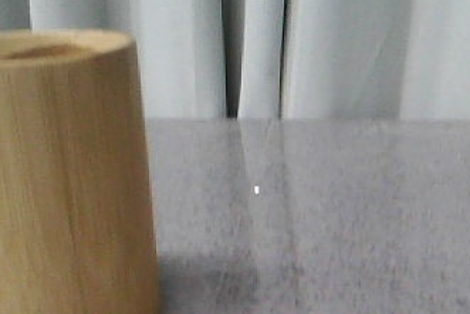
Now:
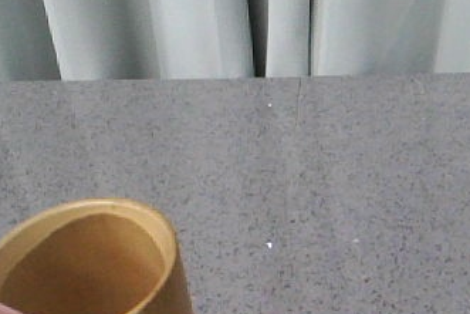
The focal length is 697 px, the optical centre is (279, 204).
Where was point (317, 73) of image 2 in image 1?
[287, 116]
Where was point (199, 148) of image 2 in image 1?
[168, 154]
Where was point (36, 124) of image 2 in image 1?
hidden
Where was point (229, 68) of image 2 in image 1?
[203, 110]
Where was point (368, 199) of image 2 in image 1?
[331, 183]
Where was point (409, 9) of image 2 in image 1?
[373, 62]
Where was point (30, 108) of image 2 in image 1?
hidden
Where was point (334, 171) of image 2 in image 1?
[299, 168]
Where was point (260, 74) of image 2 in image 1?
[233, 115]
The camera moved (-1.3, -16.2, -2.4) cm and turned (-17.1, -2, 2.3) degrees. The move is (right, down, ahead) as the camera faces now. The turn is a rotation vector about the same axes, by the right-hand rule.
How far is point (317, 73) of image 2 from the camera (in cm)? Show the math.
Match in image 1: (287, 116)
Lens distortion: small
Without the rotation = (287, 116) rotated by (17.1, 2, -2.3) degrees = (305, -112)
Shift in y = -112 − 73 = -185 px
Pixels from centre = -112 − 204 = -316 px
Depth = (focal length × move down − pixels from centre × move ahead) ÷ shift = (697 × (-16.2) − (-316) × (-2.4)) ÷ (-185) = (-11291.4 − 758.4) ÷ (-185) = -12049.8 ÷ (-185) = 65.1 cm
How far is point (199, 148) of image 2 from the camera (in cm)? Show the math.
Match in image 1: (168, 154)
Lens distortion: small
Without the rotation = (168, 154) rotated by (17.1, 2, -2.3) degrees = (180, -61)
Shift in y = -61 − 148 = -209 px
Pixels from centre = -61 − 204 = -265 px
Depth = (focal length × move down − pixels from centre × move ahead) ÷ shift = (697 × (-16.2) − (-265) × (-2.4)) ÷ (-209) = (-11291.4 − 636) ÷ (-209) = -11927.4 ÷ (-209) = 57.1 cm
